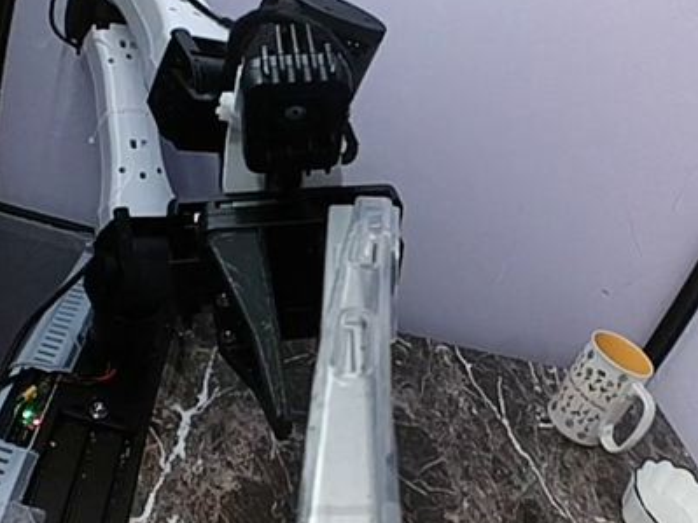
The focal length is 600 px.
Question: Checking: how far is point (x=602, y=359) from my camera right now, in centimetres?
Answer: 62.3

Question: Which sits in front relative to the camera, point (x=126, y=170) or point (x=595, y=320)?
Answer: point (x=126, y=170)

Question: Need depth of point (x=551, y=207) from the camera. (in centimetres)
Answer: 75.7

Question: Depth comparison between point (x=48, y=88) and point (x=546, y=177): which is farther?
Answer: point (x=546, y=177)

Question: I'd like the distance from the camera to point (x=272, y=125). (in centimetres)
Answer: 19.6

